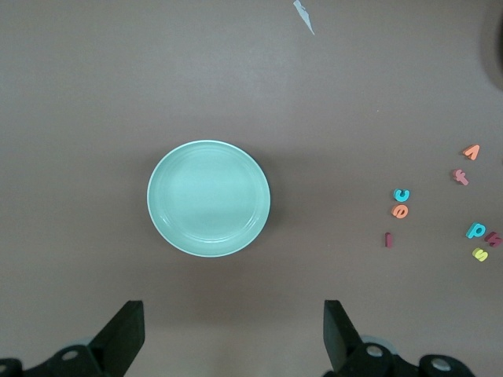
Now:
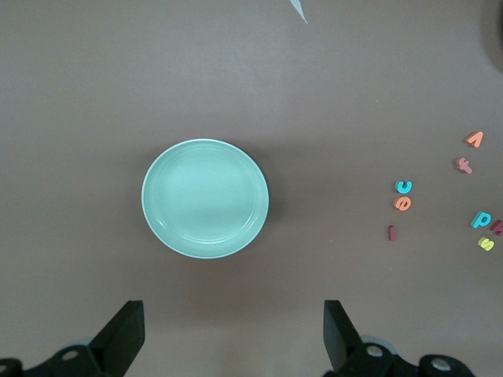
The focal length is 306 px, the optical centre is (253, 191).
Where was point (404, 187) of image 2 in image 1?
[402, 195]
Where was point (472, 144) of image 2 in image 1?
[469, 156]
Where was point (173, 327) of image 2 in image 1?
[171, 324]
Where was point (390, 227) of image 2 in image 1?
[387, 234]
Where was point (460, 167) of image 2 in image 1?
[457, 178]
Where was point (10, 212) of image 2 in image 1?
[18, 204]
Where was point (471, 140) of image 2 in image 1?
[468, 152]
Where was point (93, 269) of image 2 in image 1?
[96, 264]
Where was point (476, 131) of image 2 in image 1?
[473, 144]
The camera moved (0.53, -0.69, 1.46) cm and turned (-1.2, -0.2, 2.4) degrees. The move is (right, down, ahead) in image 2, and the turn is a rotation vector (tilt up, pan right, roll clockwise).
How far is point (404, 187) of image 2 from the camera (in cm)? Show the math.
In image 1: (402, 195)
Lens distortion: small
Without the rotation = (402, 195) rotated by (1.2, 0.2, -2.4) degrees = (403, 182)
Shift in y = 182 - 187 = -5 px, too small to triangulate
Depth ~ 51.3 cm
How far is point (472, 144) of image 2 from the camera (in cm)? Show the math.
In image 1: (469, 156)
Lens distortion: small
Without the rotation = (469, 156) rotated by (1.2, 0.2, -2.4) degrees = (469, 140)
Shift in y = 140 - 144 = -4 px, too small to triangulate
Depth ~ 49.9 cm
